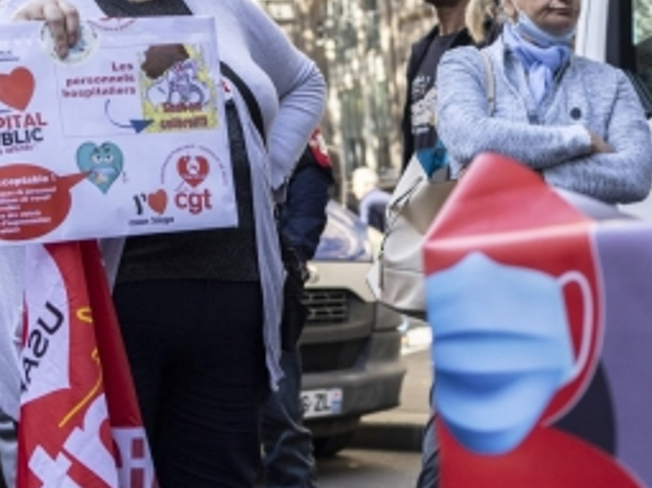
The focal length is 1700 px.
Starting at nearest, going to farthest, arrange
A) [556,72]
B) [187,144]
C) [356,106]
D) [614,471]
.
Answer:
[614,471] → [187,144] → [556,72] → [356,106]

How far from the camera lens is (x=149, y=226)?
3.13 meters

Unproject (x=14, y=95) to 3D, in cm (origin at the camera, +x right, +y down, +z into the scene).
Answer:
(-55, -26, 307)

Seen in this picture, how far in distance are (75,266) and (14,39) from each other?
422mm

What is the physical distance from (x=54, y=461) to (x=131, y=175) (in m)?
0.54

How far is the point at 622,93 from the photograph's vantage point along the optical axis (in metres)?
3.79

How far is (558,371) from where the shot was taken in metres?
1.53

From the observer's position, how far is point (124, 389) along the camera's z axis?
10.4 ft

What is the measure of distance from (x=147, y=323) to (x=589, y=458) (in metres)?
1.86

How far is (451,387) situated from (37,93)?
1.67m

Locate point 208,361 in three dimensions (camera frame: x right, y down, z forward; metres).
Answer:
(-0.23, 0.23, 3.37)

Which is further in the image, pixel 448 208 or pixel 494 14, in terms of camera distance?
pixel 494 14

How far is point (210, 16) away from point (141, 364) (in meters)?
0.68

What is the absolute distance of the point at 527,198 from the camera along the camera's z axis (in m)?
1.60

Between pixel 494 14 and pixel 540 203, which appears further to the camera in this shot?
pixel 494 14

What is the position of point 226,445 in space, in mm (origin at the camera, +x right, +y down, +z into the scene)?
(-199, 405, 3417)

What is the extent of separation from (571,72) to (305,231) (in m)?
2.09

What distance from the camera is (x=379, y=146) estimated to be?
61.8 ft

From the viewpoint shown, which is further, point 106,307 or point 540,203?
point 106,307

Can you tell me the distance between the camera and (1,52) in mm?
3055

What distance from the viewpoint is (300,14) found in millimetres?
19743

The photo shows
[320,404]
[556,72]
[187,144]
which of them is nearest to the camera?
[187,144]

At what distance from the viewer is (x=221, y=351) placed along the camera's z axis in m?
3.37
